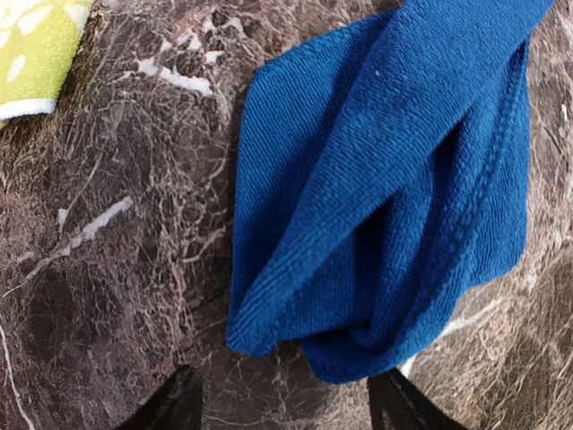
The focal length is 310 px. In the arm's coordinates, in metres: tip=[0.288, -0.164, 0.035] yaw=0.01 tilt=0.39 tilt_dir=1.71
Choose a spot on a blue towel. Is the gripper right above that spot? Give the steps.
Blue towel: at (385, 143)
Spot straight below the gripper: (289, 349)
Gap right in the picture ≈ 0.028 m
Gap up in the picture ≈ 0.073 m
Picture right, in the arm's axes = (cos(yaw), sin(yaw)) = (cos(0.01), sin(0.01)) = (1.000, 0.010)
Picture up, in the arm's axes = (-sin(yaw), cos(yaw)) = (-0.010, 1.000)
Move = gap right × picture right + gap up × picture up = 0.028 × (1.000, 0.010) + 0.073 × (-0.010, 1.000) = (0.027, 0.073) m
Target = tip + move = (0.288, -0.164) + (0.027, 0.073) = (0.315, -0.091) m
Length of the move = √(0.027² + 0.073²) = 0.078 m
Lined up (within 0.02 m)? 0.078 ≥ 0.02, so no
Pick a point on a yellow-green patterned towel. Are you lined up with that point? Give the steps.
Yellow-green patterned towel: at (40, 30)
Spot straight below the gripper: (289, 349)
Gap right in the picture ≈ -0.110 m
Gap up in the picture ≈ 0.142 m
Picture right, in the arm's axes = (cos(yaw), sin(yaw)) = (cos(0.01), sin(0.01)) = (1.000, 0.010)
Picture up, in the arm's axes = (-sin(yaw), cos(yaw)) = (-0.010, 1.000)
Move = gap right × picture right + gap up × picture up = -0.110 × (1.000, 0.010) + 0.142 × (-0.010, 1.000) = (-0.111, 0.141) m
Target = tip + move = (0.288, -0.164) + (-0.111, 0.141) = (0.177, -0.023) m
Length of the move = √((-0.111)² + 0.141²) = 0.179 m
Lined up (within 0.02 m)? 0.179 ≥ 0.02, so no
